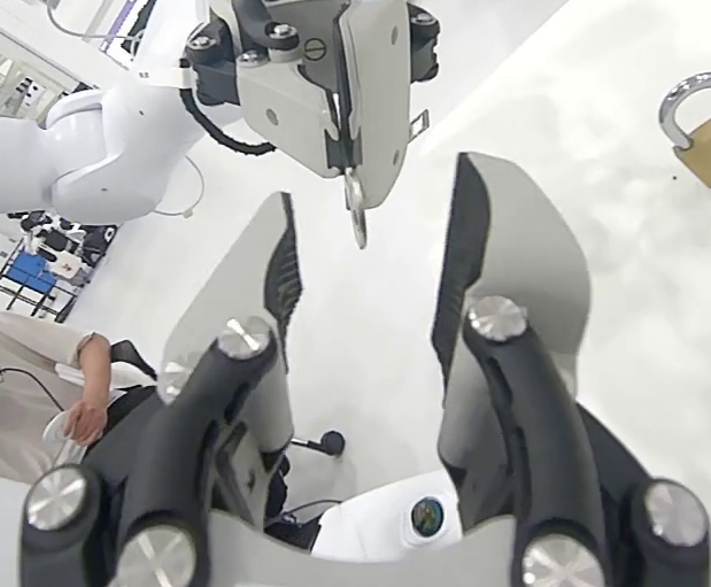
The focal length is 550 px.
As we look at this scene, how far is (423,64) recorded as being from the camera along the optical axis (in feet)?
0.637

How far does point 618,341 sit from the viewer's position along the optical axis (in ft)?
0.923

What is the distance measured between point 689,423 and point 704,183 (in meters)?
0.113

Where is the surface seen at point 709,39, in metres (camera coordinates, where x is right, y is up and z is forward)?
(0.208, 0.146, 0.300)

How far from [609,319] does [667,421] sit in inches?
2.31

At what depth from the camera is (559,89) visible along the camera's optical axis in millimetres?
396

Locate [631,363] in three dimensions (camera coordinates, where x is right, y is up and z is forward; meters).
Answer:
(0.132, -0.032, 0.272)

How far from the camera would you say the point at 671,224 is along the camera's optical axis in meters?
0.280

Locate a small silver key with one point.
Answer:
(353, 206)

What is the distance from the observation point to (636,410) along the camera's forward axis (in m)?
0.261

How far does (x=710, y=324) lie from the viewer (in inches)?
9.71

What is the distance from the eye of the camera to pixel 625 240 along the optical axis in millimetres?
300

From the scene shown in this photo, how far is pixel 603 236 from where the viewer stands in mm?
312
